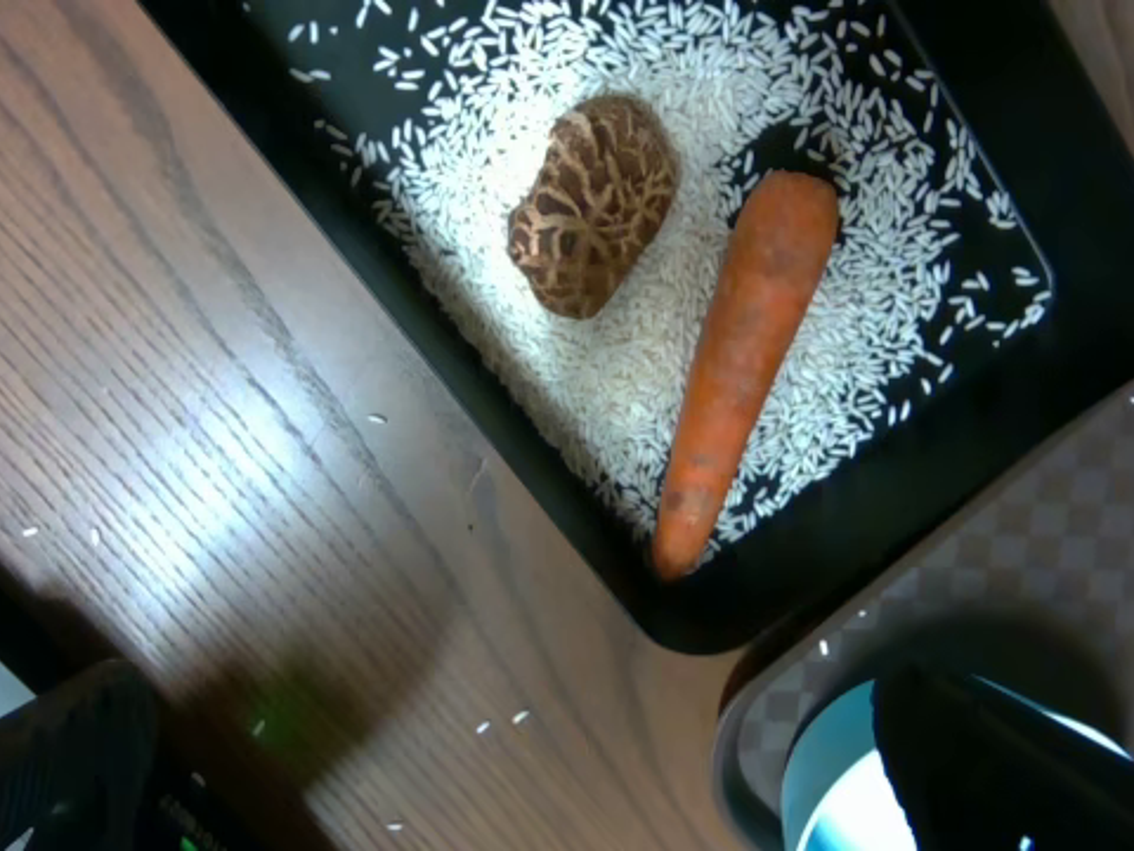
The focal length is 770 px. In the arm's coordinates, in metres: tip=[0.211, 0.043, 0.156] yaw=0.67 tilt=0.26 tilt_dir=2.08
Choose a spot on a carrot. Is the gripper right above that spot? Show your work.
Carrot: at (790, 216)
Going straight down, the gripper lands at: (493, 432)
Offset right in the picture ≈ 0.085 m
Offset up in the picture ≈ 0.068 m
Picture right, in the arm's axes = (cos(yaw), sin(yaw)) = (cos(0.67), sin(0.67)) = (0.784, 0.621)
Picture up, in the arm's axes = (-sin(yaw), cos(yaw)) = (-0.621, 0.784)
Move = offset right · picture right + offset up · picture up = 0.085 · (0.784, 0.621) + 0.068 · (-0.621, 0.784) = (0.024, 0.106) m
New position = tip + move = (0.211, 0.043) + (0.024, 0.106) = (0.235, 0.149) m
Length of the move = √(0.024² + 0.106²) = 0.109 m
Lined up (within 0.02 m)? 0.109 ≥ 0.02, so no
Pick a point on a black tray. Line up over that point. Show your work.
Black tray: at (995, 50)
Going straight down, the gripper lands at: (493, 432)
Offset right in the picture ≈ 0.143 m
Offset up in the picture ≈ 0.116 m
Picture right, in the arm's axes = (cos(yaw), sin(yaw)) = (cos(0.67), sin(0.67)) = (0.784, 0.621)
Picture up, in the arm's axes = (-sin(yaw), cos(yaw)) = (-0.621, 0.784)
Move = offset right · picture right + offset up · picture up = 0.143 · (0.784, 0.621) + 0.116 · (-0.621, 0.784) = (0.040, 0.180) m
New position = tip + move = (0.211, 0.043) + (0.040, 0.180) = (0.251, 0.223) m
Length of the move = √(0.040² + 0.180²) = 0.184 m
Lined up already (within 0.02 m)? 0.184 ≥ 0.02, so no
